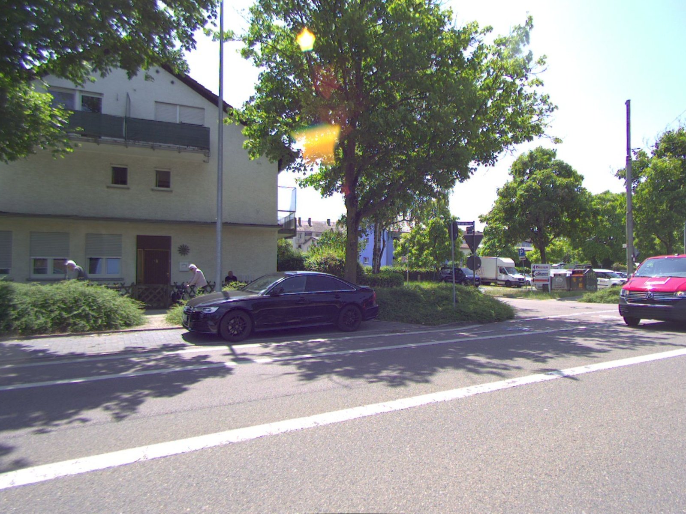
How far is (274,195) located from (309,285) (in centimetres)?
877

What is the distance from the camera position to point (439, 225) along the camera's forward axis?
44.7 meters

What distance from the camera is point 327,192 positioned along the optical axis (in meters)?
17.2

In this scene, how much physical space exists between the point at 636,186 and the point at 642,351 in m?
20.2

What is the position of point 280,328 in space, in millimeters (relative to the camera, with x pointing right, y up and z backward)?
(-1522, -1694, -10409)

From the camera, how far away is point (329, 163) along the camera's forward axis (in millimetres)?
14164

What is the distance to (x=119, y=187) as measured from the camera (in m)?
17.4

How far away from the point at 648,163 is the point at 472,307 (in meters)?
18.0

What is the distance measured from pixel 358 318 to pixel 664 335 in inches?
285

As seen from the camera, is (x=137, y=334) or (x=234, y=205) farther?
(x=234, y=205)

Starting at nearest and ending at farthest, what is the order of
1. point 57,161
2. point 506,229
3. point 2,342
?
point 2,342, point 57,161, point 506,229

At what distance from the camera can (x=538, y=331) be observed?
9803 millimetres

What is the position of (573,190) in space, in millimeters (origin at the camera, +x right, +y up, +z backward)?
(14940, 4112, -26829)

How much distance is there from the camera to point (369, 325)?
11.3 metres

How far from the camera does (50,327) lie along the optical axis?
951cm

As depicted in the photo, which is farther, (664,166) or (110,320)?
(664,166)

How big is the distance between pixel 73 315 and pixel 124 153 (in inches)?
380

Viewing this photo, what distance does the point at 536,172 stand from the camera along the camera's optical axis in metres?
26.6

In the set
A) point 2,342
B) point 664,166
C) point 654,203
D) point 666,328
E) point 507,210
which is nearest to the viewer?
point 2,342

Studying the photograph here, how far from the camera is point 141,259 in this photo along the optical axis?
692 inches

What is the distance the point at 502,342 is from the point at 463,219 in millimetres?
9479

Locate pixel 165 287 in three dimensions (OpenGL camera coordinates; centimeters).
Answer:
(-604, -100, -1462)

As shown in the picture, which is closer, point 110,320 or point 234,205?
point 110,320
